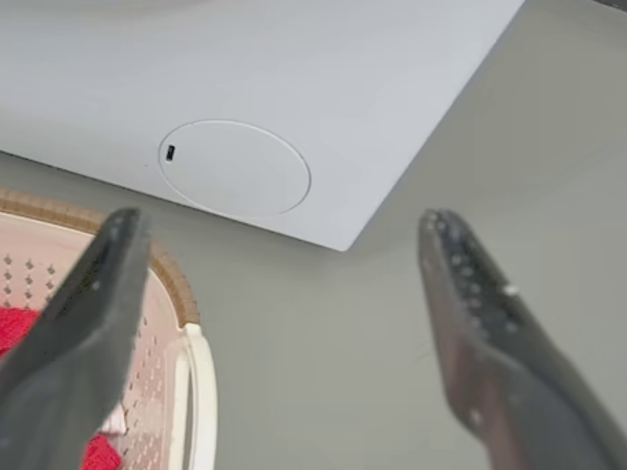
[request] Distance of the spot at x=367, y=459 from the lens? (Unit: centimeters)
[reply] 53.4 centimeters.
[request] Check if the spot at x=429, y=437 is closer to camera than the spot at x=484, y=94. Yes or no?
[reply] Yes.
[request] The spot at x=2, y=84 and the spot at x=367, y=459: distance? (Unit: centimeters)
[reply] 39.2 centimeters.
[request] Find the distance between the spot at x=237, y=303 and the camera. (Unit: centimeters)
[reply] 57.2 centimeters.
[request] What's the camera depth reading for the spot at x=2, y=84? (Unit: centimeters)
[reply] 47.6 centimeters.
